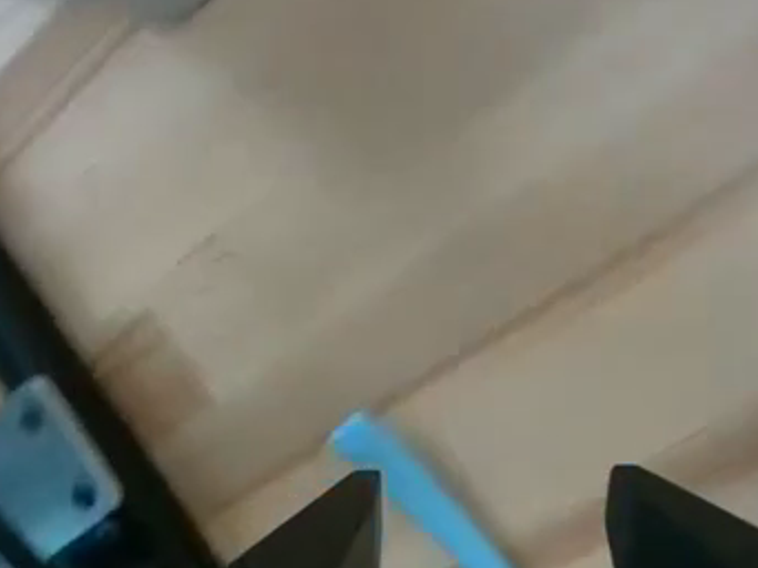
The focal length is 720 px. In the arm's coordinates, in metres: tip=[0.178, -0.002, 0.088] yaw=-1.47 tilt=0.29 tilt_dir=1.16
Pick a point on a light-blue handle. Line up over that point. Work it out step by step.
Light-blue handle: pixel (366, 442)
Where the gripper would land: (558, 361)
Error right in the image ≈ -0.059 m
Error up in the image ≈ -0.028 m
Image right, in the arm's axes = (cos(yaw), sin(yaw)) = (cos(-1.47), sin(-1.47)) = (0.101, -0.995)
Image up, in the arm's axes = (-sin(yaw), cos(yaw)) = (0.995, 0.101)
Move = error right * image right + error up * image up = -0.059 * (0.101, -0.995) + (-0.028) * (0.995, 0.101) = (-0.034, 0.056) m
Goal = tip + move = (0.178, -0.002) + (-0.034, 0.056) = (0.144, 0.054) m
Length of the move = sqrt((-0.034)^2 + 0.056^2) = 0.066 m
Lined up before the move (within 0.02 m)? 0.066 >= 0.02, so no
